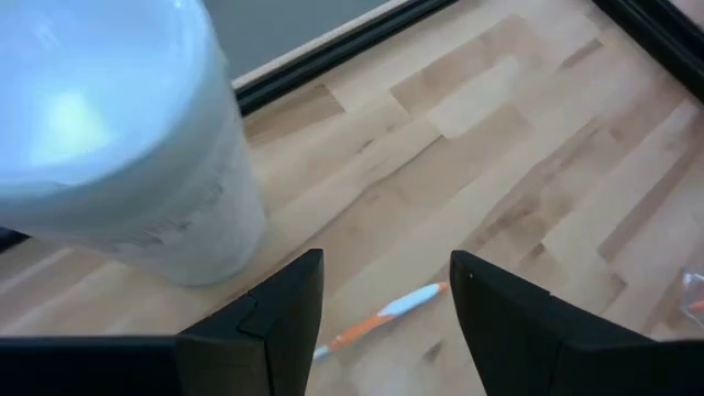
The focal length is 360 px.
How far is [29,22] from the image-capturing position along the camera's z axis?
0.108m

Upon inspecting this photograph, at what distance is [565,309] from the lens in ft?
0.223

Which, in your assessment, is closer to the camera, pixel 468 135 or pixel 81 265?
pixel 81 265

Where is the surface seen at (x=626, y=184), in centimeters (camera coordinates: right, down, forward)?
(29.9, -1.9, 38.9)

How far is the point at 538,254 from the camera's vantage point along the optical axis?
0.346 metres

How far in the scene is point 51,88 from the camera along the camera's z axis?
0.102 m

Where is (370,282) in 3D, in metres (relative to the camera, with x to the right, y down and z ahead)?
(0.013, 0.071, 0.311)

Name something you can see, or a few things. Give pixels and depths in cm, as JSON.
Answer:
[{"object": "orange toothbrush", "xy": [378, 319], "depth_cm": 29.8}]

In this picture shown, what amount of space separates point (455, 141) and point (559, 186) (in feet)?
0.394

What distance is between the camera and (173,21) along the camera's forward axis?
0.392 ft

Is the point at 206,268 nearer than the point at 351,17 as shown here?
Yes

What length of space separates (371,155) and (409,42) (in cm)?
15.4

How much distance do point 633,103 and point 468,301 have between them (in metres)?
0.479

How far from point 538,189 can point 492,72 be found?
14.7cm

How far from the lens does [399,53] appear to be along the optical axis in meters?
0.399

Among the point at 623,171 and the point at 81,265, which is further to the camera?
the point at 623,171

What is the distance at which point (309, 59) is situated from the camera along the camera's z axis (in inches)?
14.08

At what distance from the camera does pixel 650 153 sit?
0.408 meters
